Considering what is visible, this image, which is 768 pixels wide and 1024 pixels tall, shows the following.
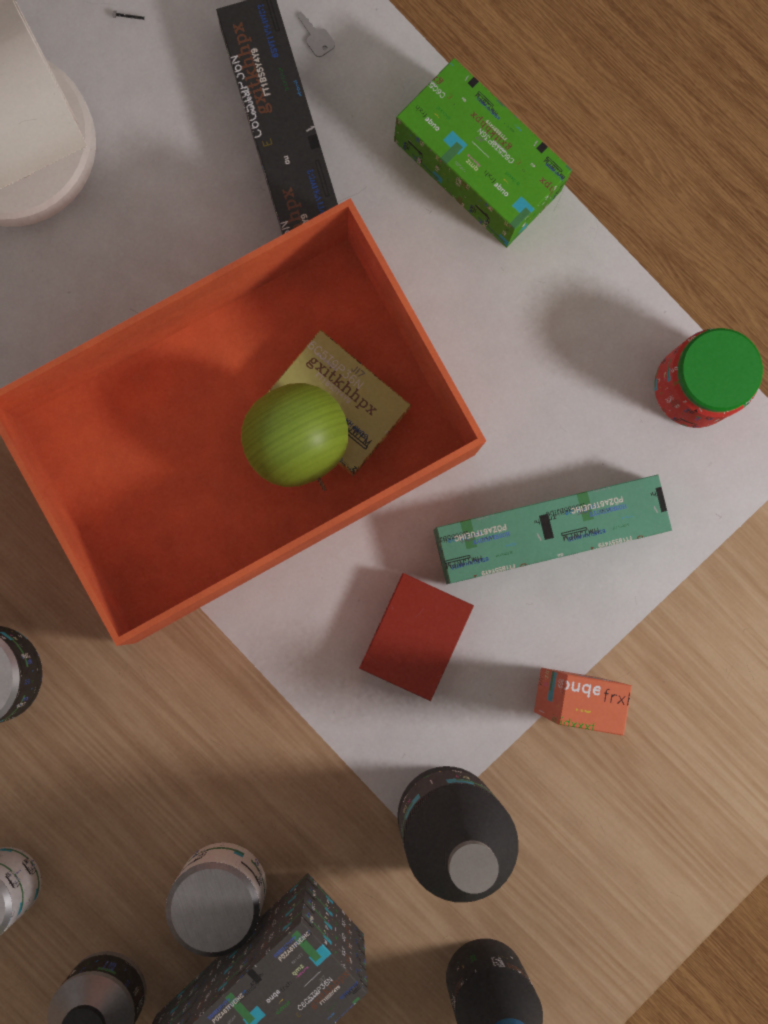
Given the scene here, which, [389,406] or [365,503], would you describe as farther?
[389,406]

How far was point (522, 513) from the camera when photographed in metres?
1.40

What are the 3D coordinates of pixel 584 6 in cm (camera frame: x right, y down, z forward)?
(25.5, -64.2, 236.7)

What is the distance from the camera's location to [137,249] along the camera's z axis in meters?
1.45

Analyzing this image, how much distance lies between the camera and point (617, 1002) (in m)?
1.43

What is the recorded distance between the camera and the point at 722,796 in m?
1.44

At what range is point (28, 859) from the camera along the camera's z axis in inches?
55.38

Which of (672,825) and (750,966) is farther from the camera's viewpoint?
(750,966)

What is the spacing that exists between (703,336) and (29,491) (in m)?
0.53

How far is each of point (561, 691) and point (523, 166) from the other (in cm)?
39.5

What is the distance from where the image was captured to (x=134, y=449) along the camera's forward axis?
144.1 cm

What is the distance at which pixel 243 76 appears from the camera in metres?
1.42

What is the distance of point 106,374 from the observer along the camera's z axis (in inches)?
56.84

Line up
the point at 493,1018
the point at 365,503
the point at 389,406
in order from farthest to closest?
the point at 389,406, the point at 365,503, the point at 493,1018

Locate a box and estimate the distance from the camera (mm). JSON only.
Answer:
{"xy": [480, 152], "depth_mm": 1389}

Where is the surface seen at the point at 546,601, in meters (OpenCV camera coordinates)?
(0.126, 0.069, 1.444)

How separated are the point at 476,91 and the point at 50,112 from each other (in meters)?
0.40

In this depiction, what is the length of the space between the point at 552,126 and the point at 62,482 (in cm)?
112.9
